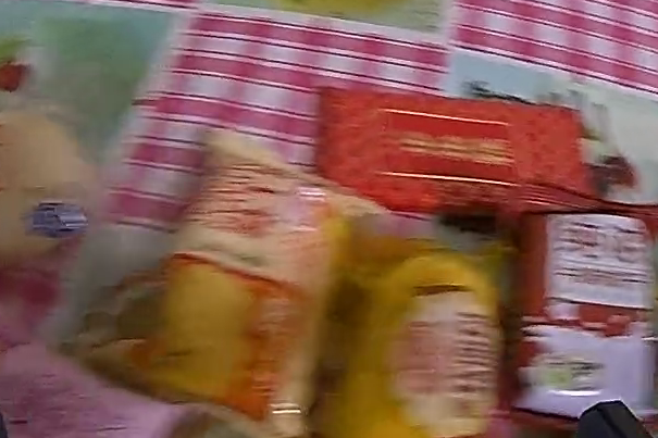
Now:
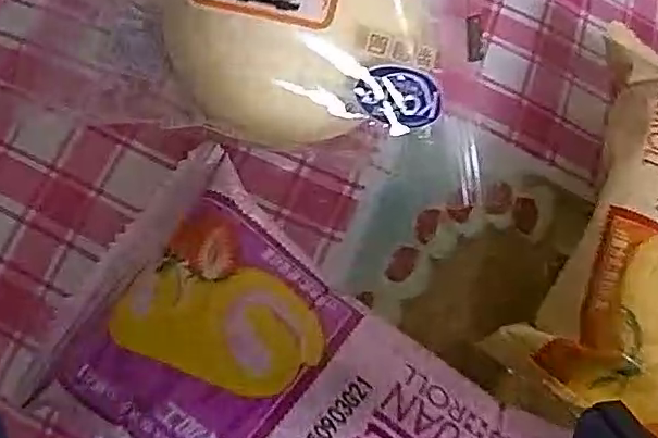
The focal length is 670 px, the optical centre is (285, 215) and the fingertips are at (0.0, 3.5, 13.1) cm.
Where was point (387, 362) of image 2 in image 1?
[33, 370]
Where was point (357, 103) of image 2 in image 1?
[32, 229]
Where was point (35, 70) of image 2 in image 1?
out of view
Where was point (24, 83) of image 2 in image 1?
out of view
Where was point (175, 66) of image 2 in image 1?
out of view
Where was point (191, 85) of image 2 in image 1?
out of view
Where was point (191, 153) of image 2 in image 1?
out of view
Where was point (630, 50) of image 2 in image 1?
[221, 148]
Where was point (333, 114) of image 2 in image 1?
[26, 239]
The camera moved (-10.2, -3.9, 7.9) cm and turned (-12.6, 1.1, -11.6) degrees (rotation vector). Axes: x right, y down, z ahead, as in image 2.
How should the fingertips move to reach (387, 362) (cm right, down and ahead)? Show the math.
Match in image 1: (33, 370)
Lens distortion: too large to triangulate
Depth ~ 11.1 cm
Right of the camera = (x - centre x) * depth / focal length = (387 - 285) * 11.1 / 670 = 1.7 cm
Down from the camera = (y - centre y) * depth / focal length = (362 - 215) * 11.1 / 670 = 2.4 cm
From the fingertips = (right, down, depth) - fingertips = (1.7, 2.4, 11.1) - (0.0, 3.5, 13.1) = (1.7, -1.1, -2.0) cm
Between the fingers? maybe
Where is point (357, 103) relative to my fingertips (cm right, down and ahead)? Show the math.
Match in image 1: (32, 229)
Lens distortion: small
Without the rotation = (32, 229) rotated by (12.6, -1.1, 11.6) degrees = (27, 25)
Disparity in x = 27 - 357 = -330 px
Pixels from centre = 27 - 285 = -258 px
Depth = (focal length * move right - pixels from centre * move ahead) / disparity = (670 * (-10.2) - (-258) * 7.9) / (-330) = (-6834 - (-2038.2)) / (-330) = -4795.8 / (-330) = 14.5 cm
Right of the camera = (x - centre x) * depth / focal length = (357 - 285) * 14.5 / 670 = 1.6 cm
Down from the camera = (y - centre y) * depth / focal length = (103 - 215) * 14.5 / 670 = -2.4 cm
From the fingertips = (right, down, depth) - fingertips = (1.6, -2.4, 14.5) - (0.0, 3.5, 13.1) = (1.6, -5.9, 1.4) cm
Between the fingers? no
